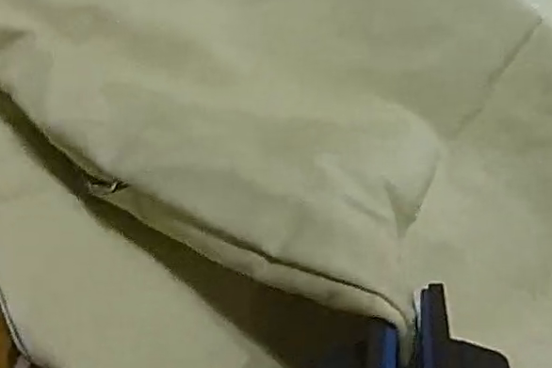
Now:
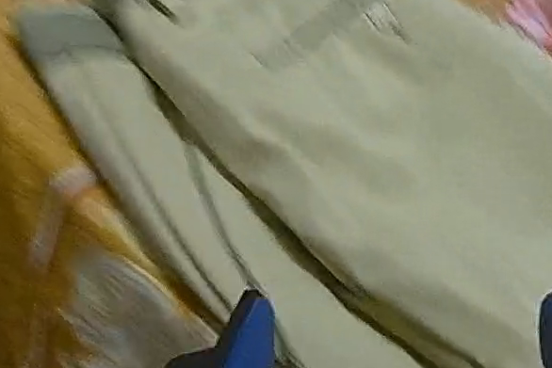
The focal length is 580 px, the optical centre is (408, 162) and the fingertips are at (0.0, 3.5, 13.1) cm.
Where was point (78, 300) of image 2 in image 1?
out of view
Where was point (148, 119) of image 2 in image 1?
out of view
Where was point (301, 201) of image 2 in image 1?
[42, 91]
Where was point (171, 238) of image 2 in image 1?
out of view
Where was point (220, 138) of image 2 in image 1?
out of view
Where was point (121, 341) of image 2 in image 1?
out of view
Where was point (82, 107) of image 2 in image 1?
out of view
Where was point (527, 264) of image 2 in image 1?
[346, 142]
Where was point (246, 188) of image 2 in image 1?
out of view
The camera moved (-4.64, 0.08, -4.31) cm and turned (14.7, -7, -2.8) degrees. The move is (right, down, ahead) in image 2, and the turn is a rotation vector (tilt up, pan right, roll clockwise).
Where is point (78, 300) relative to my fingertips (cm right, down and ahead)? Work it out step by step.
In image 1: out of view, so can't triangulate
Depth ≈ 16.6 cm
Right of the camera ≈ -11.0 cm
Down from the camera ≈ 4.6 cm
Offset = (right, down, depth) − fingertips = (-11.0, 4.6, 16.6) − (0.0, 3.5, 13.1) = (-11.0, 1.1, 3.5) cm
If I closed now, would that point be between the fingertips? no
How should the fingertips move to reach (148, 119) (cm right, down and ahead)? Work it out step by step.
In image 1: out of view, so can't triangulate
Depth ≈ 18.9 cm
Right of the camera ≈ -9.2 cm
Down from the camera ≈ -1.5 cm
Offset = (right, down, depth) − fingertips = (-9.2, -1.5, 18.9) − (0.0, 3.5, 13.1) = (-9.2, -5.0, 5.8) cm
If I closed now, would that point be between the fingertips? no
